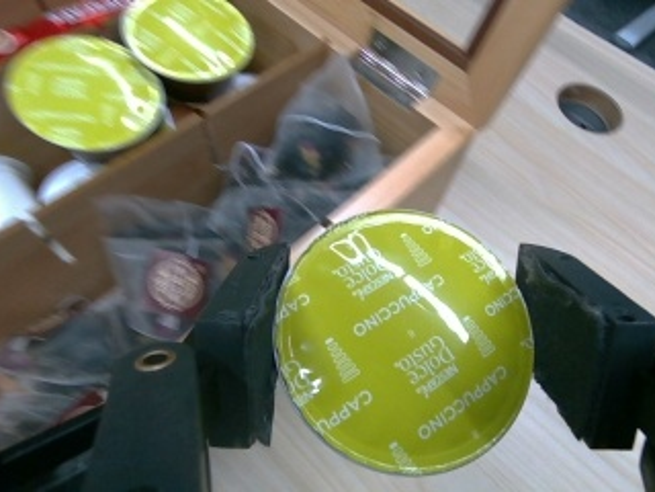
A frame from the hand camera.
In camera coordinates, the surface at 391,292 has a depth of 7.7 centimetres.
The distance between the camera and the surface at 37,447 comes out to 6.6 centimetres.
The surface at 432,312 sits 7.6 centimetres from the camera.
As for the surface at 13,27 and the surface at 336,160, the farther away is the surface at 13,27.
